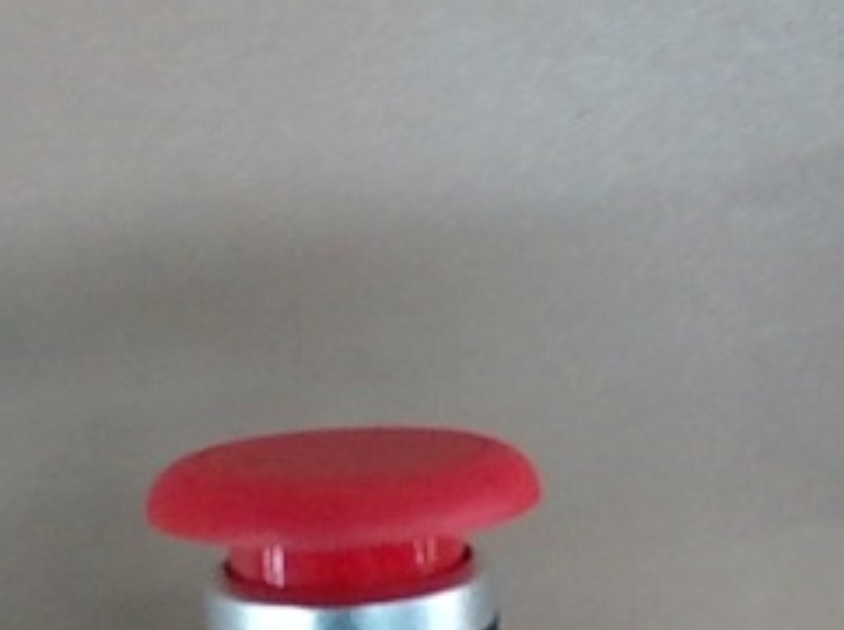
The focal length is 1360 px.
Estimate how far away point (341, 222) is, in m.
0.28
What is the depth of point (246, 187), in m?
0.28
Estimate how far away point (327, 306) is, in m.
0.29
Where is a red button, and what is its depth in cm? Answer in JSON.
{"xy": [327, 512], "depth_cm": 12.6}
